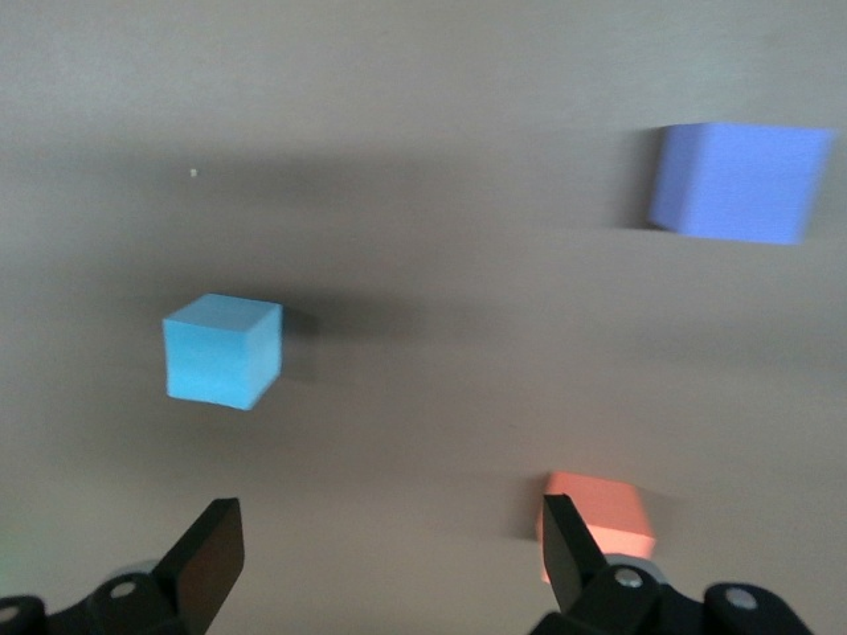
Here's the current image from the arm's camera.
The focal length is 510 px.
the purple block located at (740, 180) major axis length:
8.7 cm
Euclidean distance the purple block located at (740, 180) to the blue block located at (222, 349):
32.4 cm
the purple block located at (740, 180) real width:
5.9 cm
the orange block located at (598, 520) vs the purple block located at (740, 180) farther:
the orange block
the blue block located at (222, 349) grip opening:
8.4 cm
